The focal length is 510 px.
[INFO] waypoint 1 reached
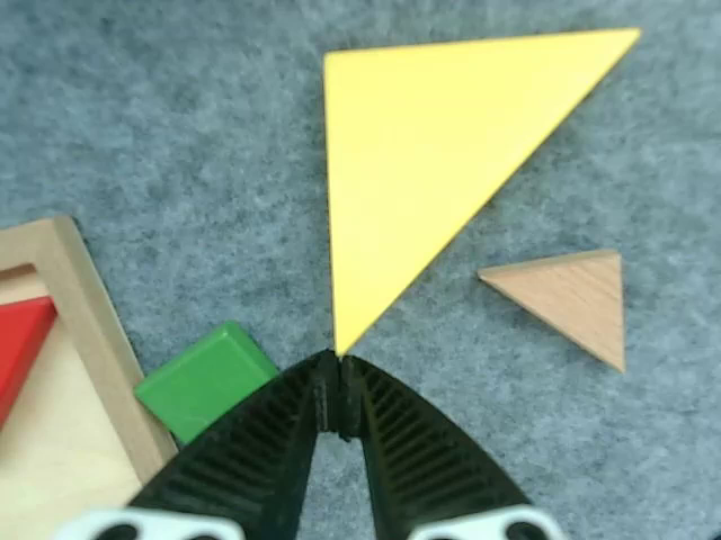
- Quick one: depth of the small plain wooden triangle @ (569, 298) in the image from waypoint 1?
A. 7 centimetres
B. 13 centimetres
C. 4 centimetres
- B
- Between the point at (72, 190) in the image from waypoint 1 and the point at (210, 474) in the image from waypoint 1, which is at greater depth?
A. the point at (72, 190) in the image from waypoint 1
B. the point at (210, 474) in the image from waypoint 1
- A
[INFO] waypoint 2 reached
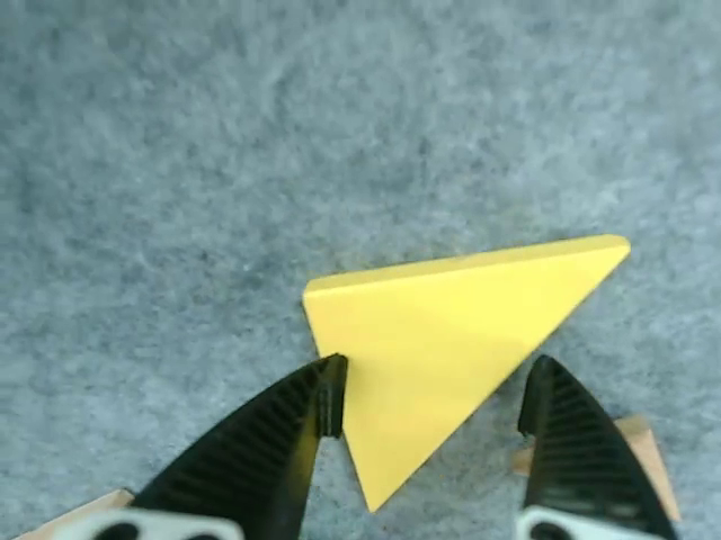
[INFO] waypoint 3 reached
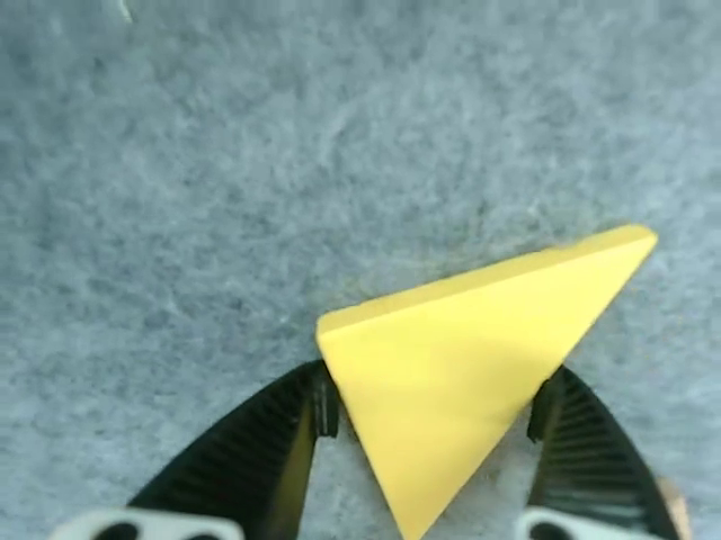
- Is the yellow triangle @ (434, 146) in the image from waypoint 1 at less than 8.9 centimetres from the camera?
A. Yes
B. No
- B
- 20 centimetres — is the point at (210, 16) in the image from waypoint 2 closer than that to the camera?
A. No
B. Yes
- B
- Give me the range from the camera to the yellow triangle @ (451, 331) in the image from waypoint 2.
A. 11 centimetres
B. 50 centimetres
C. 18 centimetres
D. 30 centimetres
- A
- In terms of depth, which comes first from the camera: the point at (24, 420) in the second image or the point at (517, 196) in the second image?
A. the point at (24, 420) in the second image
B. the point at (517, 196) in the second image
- B
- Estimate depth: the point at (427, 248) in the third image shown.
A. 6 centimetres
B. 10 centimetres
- B
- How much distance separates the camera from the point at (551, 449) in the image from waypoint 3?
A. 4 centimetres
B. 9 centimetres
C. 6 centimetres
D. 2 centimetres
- B
